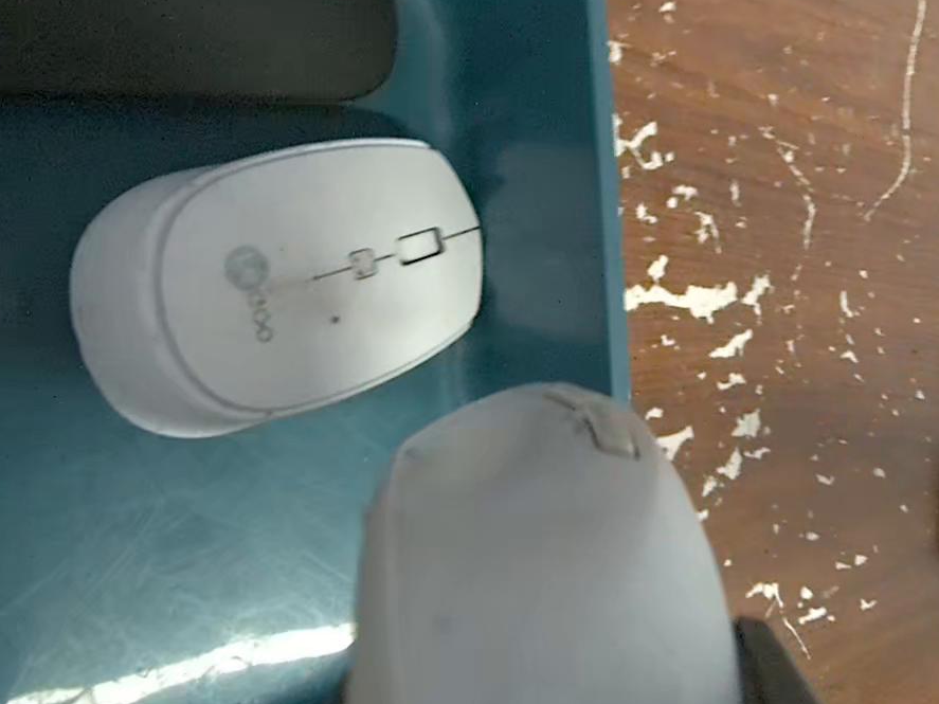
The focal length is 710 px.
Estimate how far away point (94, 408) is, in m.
0.161
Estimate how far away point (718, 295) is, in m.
0.279
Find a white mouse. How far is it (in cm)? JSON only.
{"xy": [270, 278], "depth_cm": 15.3}
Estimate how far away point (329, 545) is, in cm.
18.9
